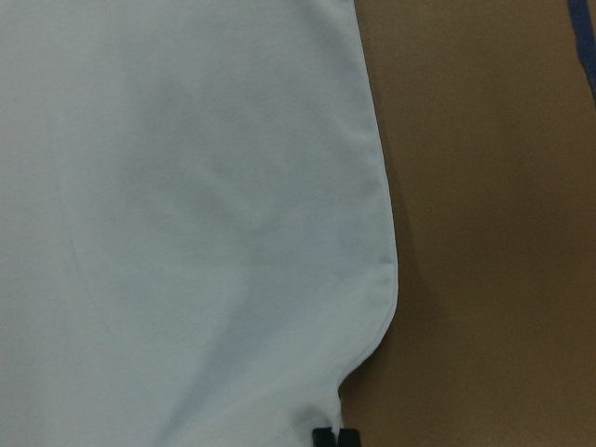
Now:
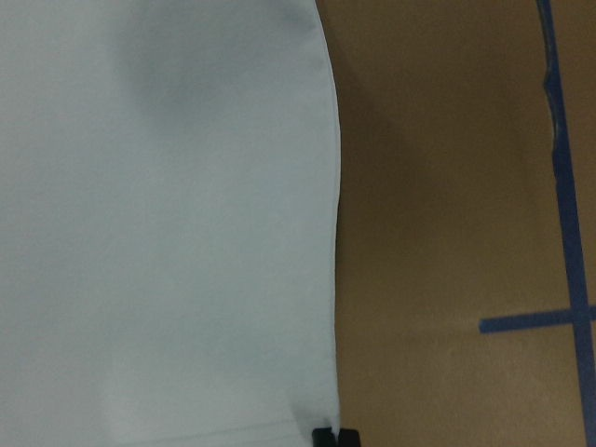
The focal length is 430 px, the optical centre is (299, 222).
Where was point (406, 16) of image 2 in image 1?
[450, 101]
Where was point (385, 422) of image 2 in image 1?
out of view
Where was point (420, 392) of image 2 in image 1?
out of view
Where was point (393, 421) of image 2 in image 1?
out of view
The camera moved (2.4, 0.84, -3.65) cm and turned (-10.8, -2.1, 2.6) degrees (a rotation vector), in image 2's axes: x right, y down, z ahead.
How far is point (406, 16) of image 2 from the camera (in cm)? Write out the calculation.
Match in image 1: (450, 101)
Lens distortion: small
Corrected for the turn = (450, 101) rotated by (10.8, 2.1, -2.6) degrees = (472, -3)
Parallax in x = 472 - 406 = 66 px
Pixels from centre = 472 - 299 = 173 px
Depth = (focal length * move right - pixels from centre * move ahead) / parallax = (430 * 2.4 - 173 * (-3.65)) / 66 = (1032 - (-631.45)) / 66 = 1663.45 / 66 = 25.2 cm
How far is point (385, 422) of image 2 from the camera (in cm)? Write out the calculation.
Match in image 1: out of view, so can't triangulate
Depth by eye ≈ 28.5 cm
